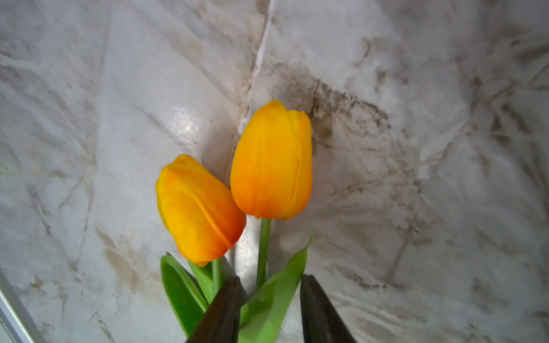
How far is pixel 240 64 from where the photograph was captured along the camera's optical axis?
0.10 meters

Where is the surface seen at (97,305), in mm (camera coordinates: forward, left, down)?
(139, 124, 88)

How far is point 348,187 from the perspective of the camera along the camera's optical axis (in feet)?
0.33

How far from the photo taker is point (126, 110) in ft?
0.36

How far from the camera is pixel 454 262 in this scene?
0.335 ft

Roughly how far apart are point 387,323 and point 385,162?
85 mm

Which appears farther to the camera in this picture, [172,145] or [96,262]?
[96,262]

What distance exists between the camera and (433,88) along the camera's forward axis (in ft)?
0.29

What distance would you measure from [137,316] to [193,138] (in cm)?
12.3

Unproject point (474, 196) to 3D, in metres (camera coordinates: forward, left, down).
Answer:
(0.095, -0.094, 0.011)

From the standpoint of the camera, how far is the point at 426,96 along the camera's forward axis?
0.09 m

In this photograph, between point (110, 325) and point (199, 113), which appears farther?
point (110, 325)

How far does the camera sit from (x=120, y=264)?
13.0 centimetres

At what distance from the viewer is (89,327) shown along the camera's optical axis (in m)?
0.14

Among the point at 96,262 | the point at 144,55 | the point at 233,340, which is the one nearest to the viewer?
the point at 233,340

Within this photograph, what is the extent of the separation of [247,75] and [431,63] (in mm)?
82

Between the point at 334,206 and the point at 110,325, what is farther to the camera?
the point at 110,325

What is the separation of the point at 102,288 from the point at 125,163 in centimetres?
8.7

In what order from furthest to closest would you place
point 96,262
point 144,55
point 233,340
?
point 96,262, point 144,55, point 233,340

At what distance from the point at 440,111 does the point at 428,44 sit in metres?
0.03

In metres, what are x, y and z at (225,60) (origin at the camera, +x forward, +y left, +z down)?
(0.098, 0.024, -0.051)

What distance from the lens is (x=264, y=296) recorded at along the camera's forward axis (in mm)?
104

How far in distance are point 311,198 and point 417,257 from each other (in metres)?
0.06
